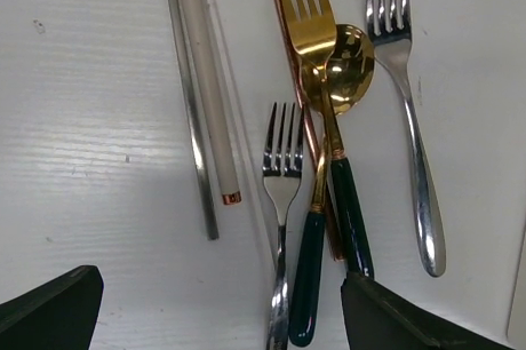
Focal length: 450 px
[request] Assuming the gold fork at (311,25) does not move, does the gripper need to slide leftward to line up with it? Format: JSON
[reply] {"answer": false}
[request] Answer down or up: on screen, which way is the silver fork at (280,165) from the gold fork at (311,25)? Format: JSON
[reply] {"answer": "down"}
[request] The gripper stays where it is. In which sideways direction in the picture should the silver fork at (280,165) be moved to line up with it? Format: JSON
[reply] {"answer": "left"}
